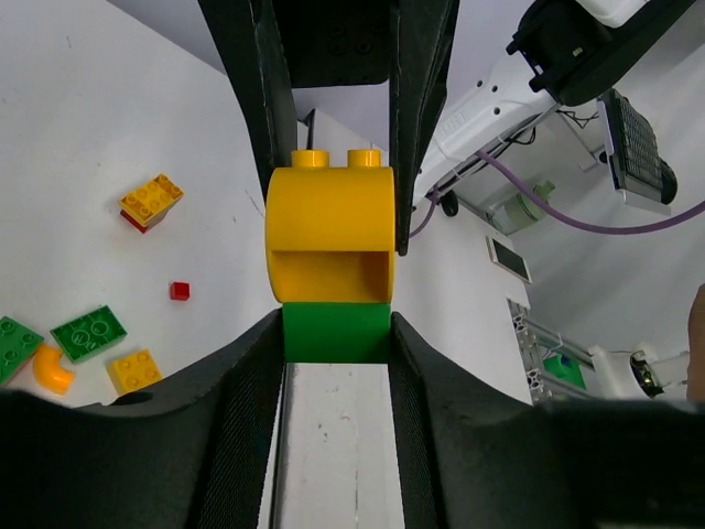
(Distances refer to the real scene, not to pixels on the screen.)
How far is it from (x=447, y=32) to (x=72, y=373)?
0.368m

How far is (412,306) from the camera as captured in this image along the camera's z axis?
69.7 cm

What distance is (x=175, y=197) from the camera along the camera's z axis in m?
0.452

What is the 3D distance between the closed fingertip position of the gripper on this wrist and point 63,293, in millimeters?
334

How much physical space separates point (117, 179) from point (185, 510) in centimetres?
47.5

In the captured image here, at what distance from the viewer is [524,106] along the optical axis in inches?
16.67

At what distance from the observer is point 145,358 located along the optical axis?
37.4cm

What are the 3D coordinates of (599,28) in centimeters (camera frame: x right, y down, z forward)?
(21.4, -20.6, 36.7)

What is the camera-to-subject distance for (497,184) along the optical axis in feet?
3.370

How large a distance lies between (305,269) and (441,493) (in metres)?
0.068

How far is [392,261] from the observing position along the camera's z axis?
4.36 inches

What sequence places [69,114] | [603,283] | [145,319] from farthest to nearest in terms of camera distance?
[603,283], [69,114], [145,319]

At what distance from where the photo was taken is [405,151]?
12.7 cm

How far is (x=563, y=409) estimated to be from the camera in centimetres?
3.4

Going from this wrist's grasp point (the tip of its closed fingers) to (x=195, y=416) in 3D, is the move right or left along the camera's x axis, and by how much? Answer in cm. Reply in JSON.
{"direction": "left", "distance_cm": 1.8}

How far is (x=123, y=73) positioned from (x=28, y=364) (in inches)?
15.09

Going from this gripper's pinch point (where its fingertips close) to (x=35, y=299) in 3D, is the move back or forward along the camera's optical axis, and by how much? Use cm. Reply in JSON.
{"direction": "forward", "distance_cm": 20.9}

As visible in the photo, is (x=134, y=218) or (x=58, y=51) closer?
(x=134, y=218)

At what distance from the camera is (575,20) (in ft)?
1.243

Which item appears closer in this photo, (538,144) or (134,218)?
(134,218)

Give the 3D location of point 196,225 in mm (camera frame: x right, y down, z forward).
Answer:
(-179, -48, 499)

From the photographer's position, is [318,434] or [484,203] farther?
[484,203]

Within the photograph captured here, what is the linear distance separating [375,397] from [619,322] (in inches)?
54.37

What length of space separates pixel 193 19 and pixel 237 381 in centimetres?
70.9

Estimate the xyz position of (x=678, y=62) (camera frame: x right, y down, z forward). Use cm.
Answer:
(62.2, -39.0, 81.2)

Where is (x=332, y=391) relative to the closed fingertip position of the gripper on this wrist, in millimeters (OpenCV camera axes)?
(-16, 128, 354)

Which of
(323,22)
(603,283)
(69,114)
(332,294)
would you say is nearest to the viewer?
(332,294)
